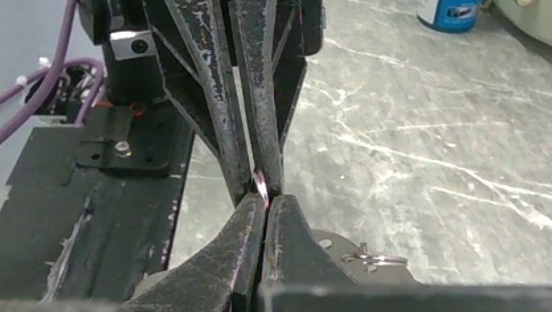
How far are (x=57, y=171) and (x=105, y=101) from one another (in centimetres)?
8.0

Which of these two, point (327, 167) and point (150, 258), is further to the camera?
point (327, 167)

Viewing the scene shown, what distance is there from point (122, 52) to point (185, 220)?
0.437 ft

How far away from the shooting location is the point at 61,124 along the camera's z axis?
468 millimetres

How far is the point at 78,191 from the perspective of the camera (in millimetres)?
415

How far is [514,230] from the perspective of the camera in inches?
15.91

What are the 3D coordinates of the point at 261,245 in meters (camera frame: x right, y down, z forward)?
(-0.003, 0.017, 0.110)

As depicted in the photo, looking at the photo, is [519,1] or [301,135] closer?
[301,135]

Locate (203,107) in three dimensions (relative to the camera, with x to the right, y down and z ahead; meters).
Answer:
(-0.024, -0.016, 0.190)

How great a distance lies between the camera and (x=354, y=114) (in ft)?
1.633

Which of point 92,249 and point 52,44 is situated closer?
point 92,249

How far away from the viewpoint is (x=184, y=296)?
82 millimetres

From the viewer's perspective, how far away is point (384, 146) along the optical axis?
0.469 m

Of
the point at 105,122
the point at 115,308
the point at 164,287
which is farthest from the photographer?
the point at 105,122

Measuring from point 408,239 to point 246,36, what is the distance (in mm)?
278

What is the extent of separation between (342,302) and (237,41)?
128 millimetres

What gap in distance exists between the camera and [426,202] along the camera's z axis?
1.386ft

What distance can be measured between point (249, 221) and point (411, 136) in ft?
1.238

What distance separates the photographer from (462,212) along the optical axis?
41.7 centimetres

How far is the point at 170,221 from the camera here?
0.401 meters

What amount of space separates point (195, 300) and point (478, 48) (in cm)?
56.7

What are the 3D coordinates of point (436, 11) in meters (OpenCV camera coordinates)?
(0.169, -0.153, 0.597)

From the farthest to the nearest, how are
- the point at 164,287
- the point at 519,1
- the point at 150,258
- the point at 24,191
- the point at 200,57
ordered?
1. the point at 519,1
2. the point at 24,191
3. the point at 150,258
4. the point at 200,57
5. the point at 164,287
